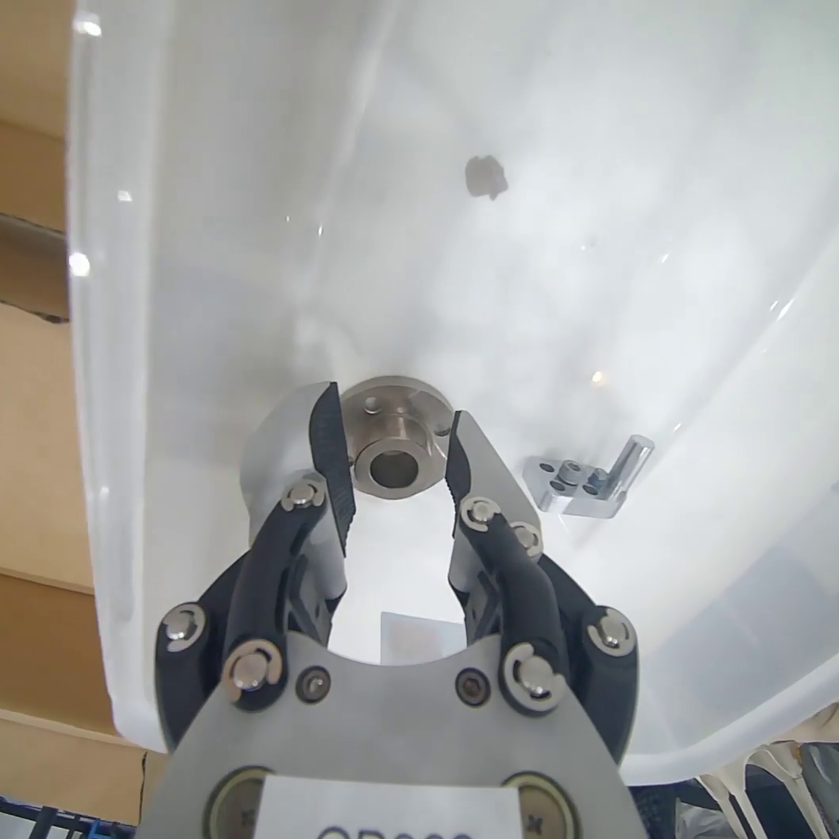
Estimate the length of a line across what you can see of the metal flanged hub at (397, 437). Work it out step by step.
Actual size ≈ 4.7 cm
Opposite edges: (397, 376), (397, 498)
Apparent size = 498 − 376 = 122 px
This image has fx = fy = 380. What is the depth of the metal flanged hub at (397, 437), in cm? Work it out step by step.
Depth = focal length × actual size ÷ apparent size = 380 × 4.7 ÷ 122 = 14.6 cm
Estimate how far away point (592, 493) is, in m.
0.17
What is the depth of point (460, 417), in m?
0.13
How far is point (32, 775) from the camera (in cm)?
28.6
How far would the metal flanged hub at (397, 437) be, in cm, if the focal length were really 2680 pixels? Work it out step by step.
Depth = focal length × actual size ÷ apparent size = 2680 × 4.7 ÷ 122 = 103.2 cm
